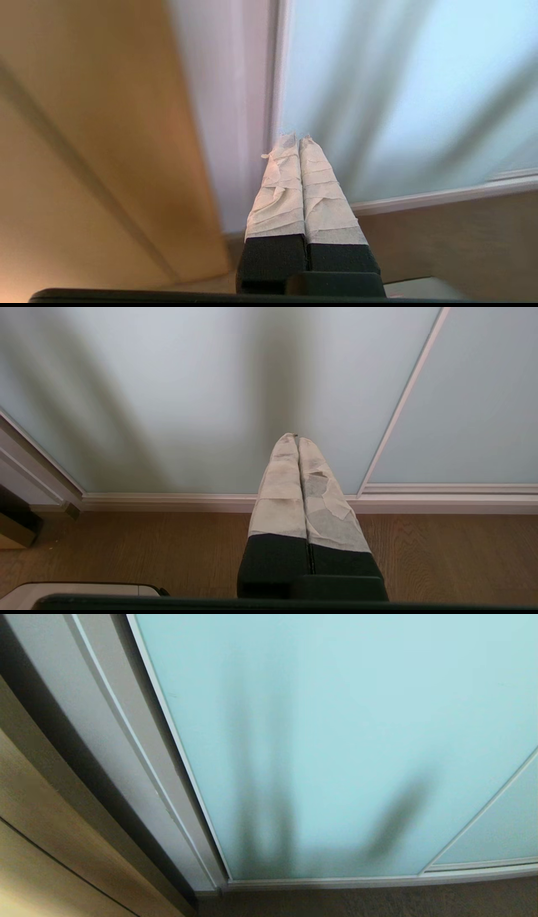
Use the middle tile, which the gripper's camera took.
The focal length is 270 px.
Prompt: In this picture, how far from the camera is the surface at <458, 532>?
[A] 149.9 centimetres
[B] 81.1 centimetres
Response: B

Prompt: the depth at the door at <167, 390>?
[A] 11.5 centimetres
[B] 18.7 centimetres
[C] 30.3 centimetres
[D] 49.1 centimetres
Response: D

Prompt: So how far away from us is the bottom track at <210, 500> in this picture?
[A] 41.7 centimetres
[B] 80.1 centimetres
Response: B

